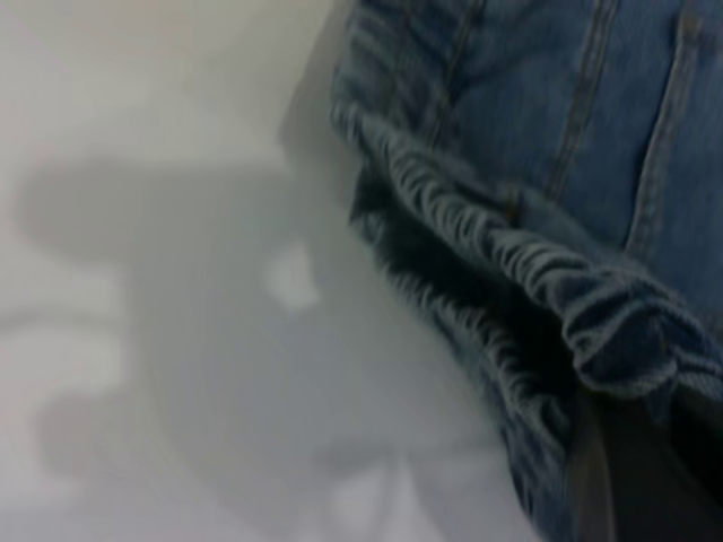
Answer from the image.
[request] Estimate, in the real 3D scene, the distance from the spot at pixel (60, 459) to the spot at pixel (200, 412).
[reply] about 4.0 cm
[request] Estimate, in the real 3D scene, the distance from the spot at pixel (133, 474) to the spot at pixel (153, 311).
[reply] about 4.9 cm
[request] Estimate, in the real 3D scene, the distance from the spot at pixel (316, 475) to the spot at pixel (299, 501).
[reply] about 0.9 cm
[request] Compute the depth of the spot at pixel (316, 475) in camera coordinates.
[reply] about 22.0 cm
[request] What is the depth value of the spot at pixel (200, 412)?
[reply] about 21.2 cm
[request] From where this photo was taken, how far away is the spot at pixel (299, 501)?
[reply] about 21.8 cm
